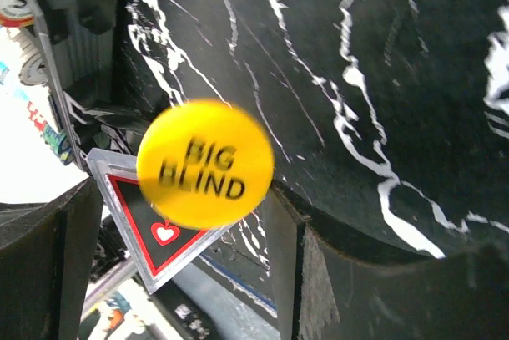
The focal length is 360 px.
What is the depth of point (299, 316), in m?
0.09
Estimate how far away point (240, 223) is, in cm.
28.1
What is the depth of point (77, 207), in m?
0.11
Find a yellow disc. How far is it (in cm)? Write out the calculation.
Pixel: (204, 155)
Endpoints: (137, 164), (273, 164)
Apparent span = 273 - 137 = 136 px
Physical span: about 4.7 cm
Depth = focal length * physical span / apparent span = 360 * 4.7 / 136 = 12.4 cm
